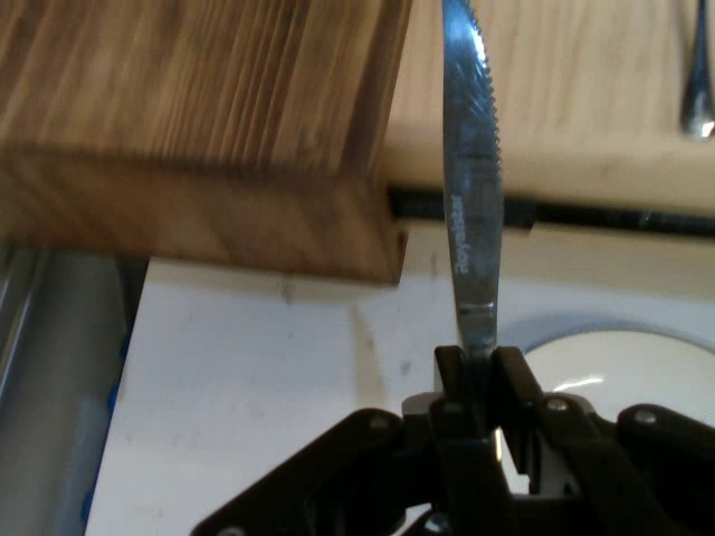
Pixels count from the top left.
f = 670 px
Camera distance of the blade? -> about 6.5 in
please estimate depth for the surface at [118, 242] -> about 17.3 in
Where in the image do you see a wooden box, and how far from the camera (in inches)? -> [201, 134], 13.2 in
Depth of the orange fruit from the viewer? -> not in view
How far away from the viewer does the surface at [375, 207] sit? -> about 13.6 in
